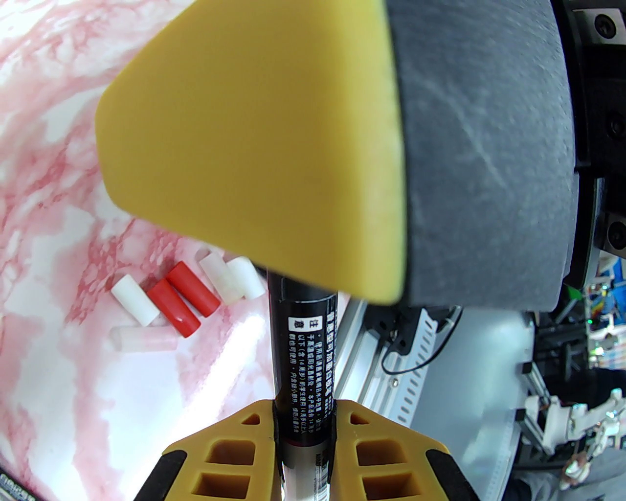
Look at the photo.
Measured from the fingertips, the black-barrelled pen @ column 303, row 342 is 1.5 in away.
